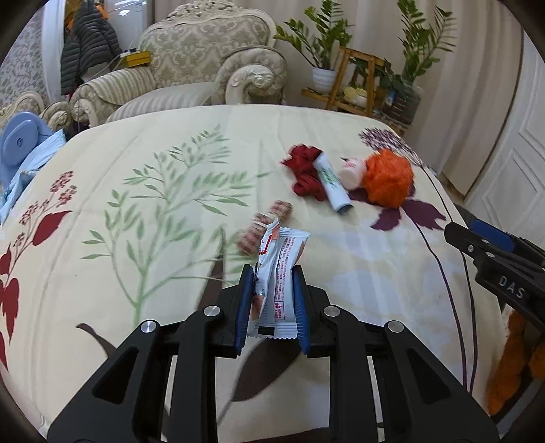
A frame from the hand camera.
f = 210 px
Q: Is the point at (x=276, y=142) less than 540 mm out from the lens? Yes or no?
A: Yes.
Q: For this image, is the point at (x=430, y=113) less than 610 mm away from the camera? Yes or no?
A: No.
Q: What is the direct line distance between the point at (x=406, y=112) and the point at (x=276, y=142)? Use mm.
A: 850
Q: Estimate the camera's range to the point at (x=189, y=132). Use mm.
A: 283
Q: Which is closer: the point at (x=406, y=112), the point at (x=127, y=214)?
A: point at (x=127, y=214)
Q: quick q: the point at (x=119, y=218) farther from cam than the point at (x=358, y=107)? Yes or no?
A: No.
